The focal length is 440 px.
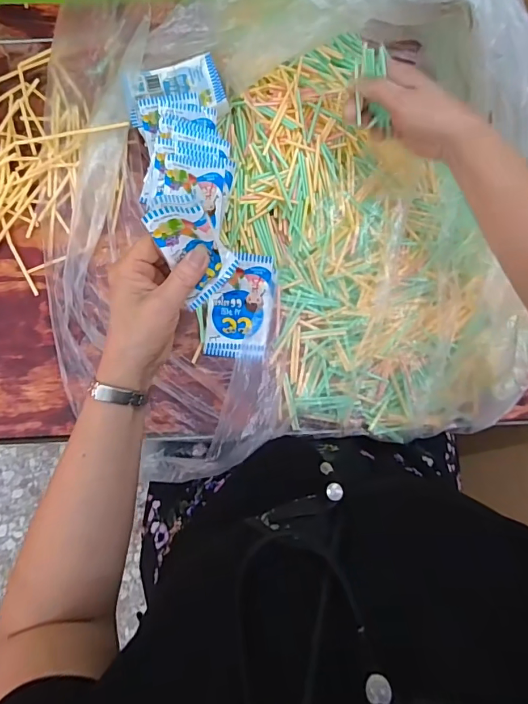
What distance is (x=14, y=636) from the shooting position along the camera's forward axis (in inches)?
13.42

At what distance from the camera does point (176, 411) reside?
498 mm

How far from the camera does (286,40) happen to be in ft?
1.25

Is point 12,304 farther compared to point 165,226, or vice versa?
point 12,304

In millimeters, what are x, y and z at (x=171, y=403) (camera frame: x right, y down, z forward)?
(-101, 47, 498)

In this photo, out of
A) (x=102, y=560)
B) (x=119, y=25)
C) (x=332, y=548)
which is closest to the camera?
(x=332, y=548)

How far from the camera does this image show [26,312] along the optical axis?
0.48 metres

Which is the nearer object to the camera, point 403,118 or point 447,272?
point 403,118

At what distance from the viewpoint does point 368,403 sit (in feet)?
1.69

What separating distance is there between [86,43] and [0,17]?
0.16m

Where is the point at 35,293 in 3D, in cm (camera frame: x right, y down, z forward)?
(-24.8, -6.8, 47.1)

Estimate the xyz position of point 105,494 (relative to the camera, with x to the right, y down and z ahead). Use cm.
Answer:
(-12.3, 10.3, 36.9)

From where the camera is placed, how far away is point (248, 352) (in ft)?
1.53

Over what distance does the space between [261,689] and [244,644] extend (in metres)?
0.02

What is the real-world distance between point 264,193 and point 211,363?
194mm

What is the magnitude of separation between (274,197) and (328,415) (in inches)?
9.59

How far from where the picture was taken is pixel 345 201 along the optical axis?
46.9 cm

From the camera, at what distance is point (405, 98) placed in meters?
0.37

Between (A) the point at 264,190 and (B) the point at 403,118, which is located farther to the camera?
(A) the point at 264,190

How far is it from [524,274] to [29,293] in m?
0.48

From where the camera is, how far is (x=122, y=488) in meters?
0.38

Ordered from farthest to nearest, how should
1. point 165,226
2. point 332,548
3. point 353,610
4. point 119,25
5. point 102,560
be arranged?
point 119,25 → point 102,560 → point 165,226 → point 332,548 → point 353,610

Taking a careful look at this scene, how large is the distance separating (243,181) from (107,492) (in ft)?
1.08
